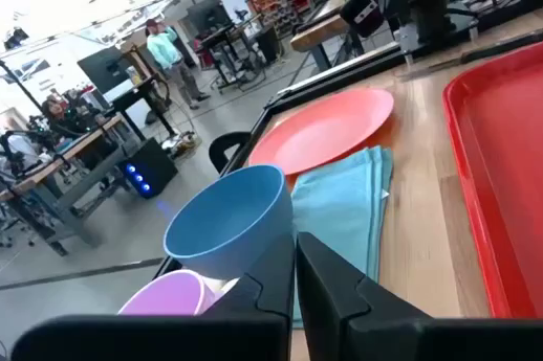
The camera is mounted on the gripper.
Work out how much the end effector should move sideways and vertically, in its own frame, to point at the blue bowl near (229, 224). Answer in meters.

The sideways and vertical offset from the gripper's axis to the blue bowl near (229, 224) is 0.061 meters to the left and 0.132 meters down.

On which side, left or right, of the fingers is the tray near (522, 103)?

The answer is right.

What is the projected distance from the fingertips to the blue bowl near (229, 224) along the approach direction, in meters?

Roughly 0.296 meters.

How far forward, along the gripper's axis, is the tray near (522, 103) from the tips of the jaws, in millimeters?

About 290 millimeters along the axis.

